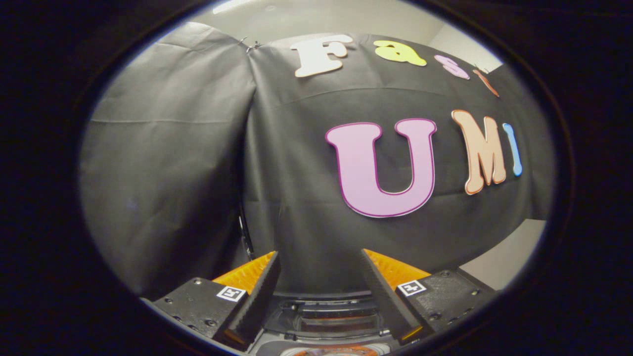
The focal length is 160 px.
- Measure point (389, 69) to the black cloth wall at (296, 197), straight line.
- Somewhere around 55.6cm.
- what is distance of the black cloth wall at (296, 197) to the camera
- Roughly 44.4cm.
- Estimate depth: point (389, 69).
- The depth is 35.9cm.
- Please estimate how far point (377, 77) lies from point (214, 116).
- Estimated: 46.7cm.
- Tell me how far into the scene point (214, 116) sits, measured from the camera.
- It's roughly 28.4cm from the lens.
